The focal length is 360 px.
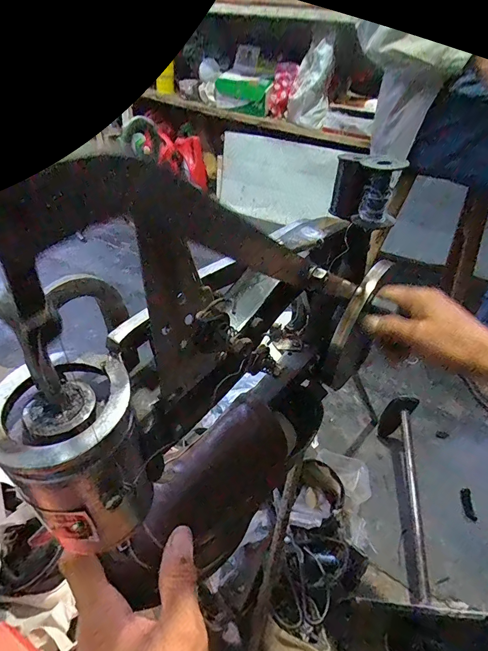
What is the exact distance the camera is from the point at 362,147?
1.292m

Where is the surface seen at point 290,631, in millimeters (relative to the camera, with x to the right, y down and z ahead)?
(70, 454, 537)

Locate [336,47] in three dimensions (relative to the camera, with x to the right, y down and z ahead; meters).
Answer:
(0.280, -0.842, 1.098)

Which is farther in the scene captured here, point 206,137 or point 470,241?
point 206,137

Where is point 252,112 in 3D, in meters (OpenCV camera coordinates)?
(0.032, -0.821, 1.397)

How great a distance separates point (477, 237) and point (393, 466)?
769 millimetres

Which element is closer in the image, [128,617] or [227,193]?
[128,617]

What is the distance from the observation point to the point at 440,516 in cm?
75.8

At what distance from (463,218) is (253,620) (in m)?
1.165

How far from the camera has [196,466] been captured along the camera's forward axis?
0.332 m

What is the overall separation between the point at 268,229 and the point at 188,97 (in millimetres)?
611

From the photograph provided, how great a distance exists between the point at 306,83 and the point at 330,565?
1.355 meters

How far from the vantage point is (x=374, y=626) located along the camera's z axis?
552 mm

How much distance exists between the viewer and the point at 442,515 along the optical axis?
0.761 meters

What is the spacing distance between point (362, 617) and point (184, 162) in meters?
1.656

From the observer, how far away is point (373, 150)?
3.272ft

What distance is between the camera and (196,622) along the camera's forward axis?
0.221 meters

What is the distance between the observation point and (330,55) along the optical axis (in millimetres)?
1116

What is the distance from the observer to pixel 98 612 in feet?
0.731

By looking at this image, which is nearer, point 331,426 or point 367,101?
point 331,426

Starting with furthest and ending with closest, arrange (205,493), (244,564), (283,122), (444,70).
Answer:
(283,122)
(444,70)
(244,564)
(205,493)

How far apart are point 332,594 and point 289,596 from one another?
0.073 meters

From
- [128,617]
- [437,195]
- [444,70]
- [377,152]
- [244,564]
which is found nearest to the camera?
[128,617]
